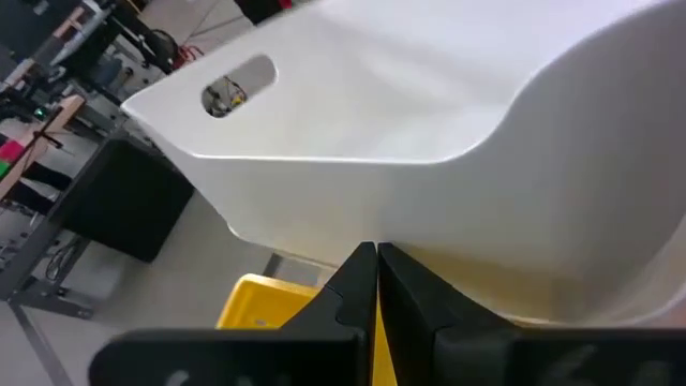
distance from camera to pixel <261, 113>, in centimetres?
21.6 centimetres

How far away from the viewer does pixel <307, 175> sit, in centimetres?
10.3 centimetres

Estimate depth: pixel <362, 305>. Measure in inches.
2.6 inches

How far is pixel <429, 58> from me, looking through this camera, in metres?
0.245 metres

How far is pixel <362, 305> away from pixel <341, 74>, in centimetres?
22.6 centimetres

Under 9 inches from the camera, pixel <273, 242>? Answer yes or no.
Yes

